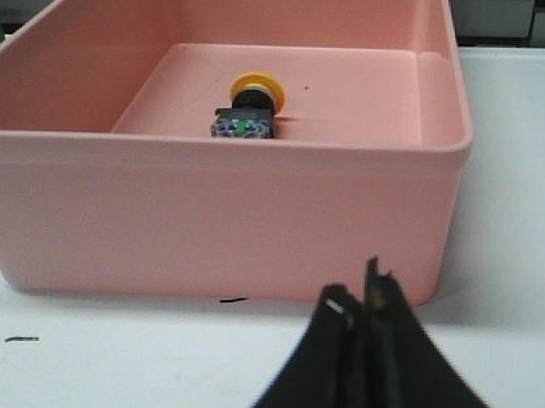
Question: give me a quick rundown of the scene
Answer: A pink open-topped bin sits on a white surface with a couple of short black marks on it. Inside the bin is a small part with a yellow round top and a dark body. Blurry dark gripper fingers reach in from the bottom of the frame.

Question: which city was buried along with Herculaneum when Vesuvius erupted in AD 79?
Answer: Pompeii was buried in the same eruption.

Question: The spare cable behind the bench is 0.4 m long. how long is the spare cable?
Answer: The spare cable is 0.4 m long.

Question: if the hand moves 500 millimeters straight ahead, does it still fall short of the button located at <249, 110>
(Y/N)
Answer: N.

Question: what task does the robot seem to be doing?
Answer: Probably picking a part from a bin, or placing it there

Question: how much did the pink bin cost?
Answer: I can't tell what the bin cost from a photo.

Question: Follow the gripper's pointing line: does it get within 30 millimeters of the button located at <249, 110>? (Y/N)
Answer: N.

